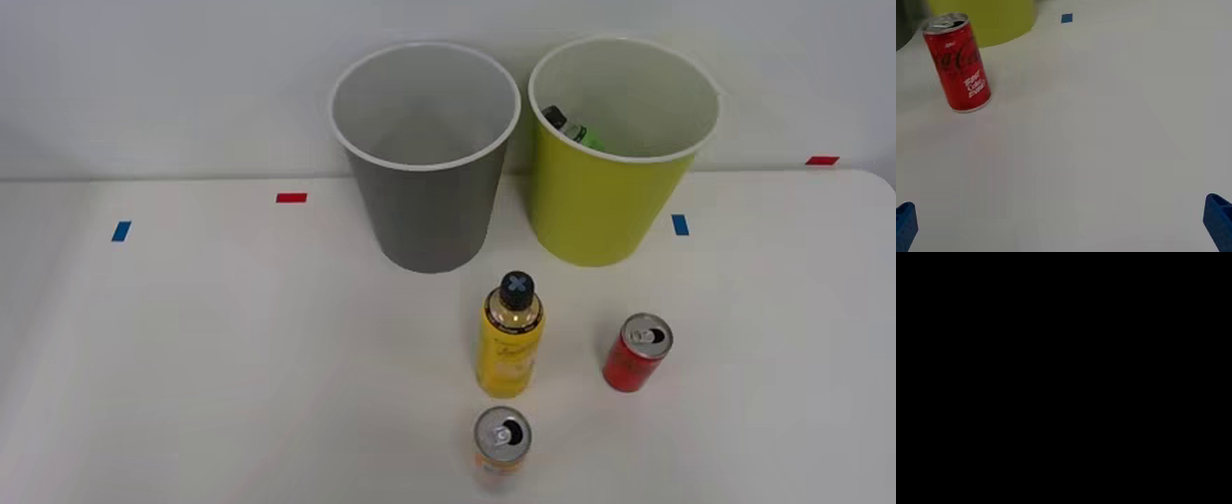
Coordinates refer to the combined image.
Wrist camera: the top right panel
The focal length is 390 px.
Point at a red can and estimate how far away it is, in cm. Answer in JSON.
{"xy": [956, 61], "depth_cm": 41.7}
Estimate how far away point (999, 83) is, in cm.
49.8
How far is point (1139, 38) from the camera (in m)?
0.546
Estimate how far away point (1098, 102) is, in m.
0.433
